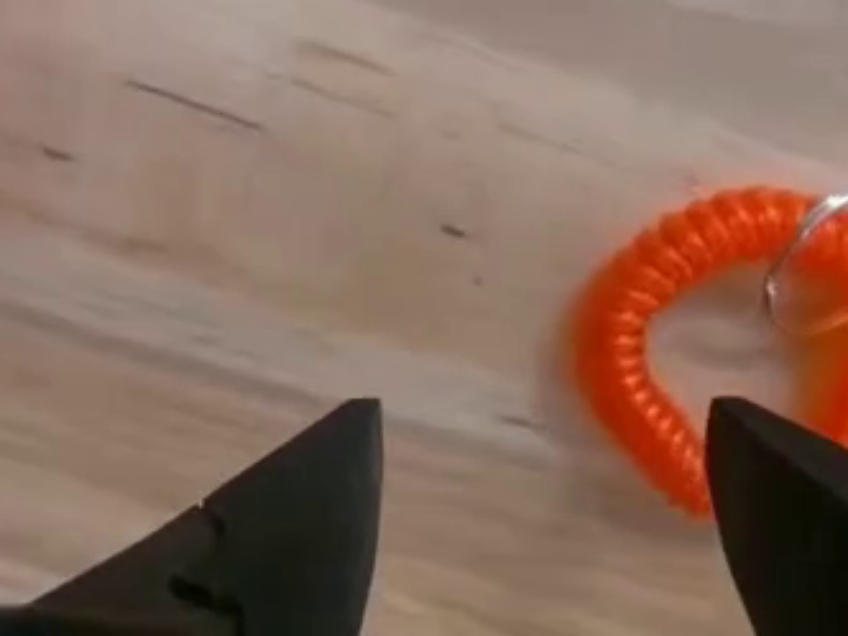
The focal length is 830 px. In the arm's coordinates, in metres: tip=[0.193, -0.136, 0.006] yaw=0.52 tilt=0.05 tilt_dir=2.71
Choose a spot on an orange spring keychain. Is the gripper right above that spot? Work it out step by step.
Orange spring keychain: pixel (752, 338)
Where the gripper would land: (541, 338)
Offset right in the picture ≈ 0.035 m
Offset up in the picture ≈ 0.002 m
Picture right, in the arm's axes = (cos(yaw), sin(yaw)) = (cos(0.52), sin(0.52)) = (0.868, 0.497)
Picture up, in the arm's axes = (-sin(yaw), cos(yaw)) = (-0.497, 0.868)
Move = offset right × picture right + offset up × picture up = 0.035 × (0.868, 0.497) + 0.002 × (-0.497, 0.868) = (0.029, 0.019) m
Goal = tip + move = (0.193, -0.136) + (0.029, 0.019) = (0.222, -0.117) m
Length of the move = √(0.029² + 0.019²) = 0.035 m
Lined up (within 0.02 m)? 0.035 ≥ 0.02, so no
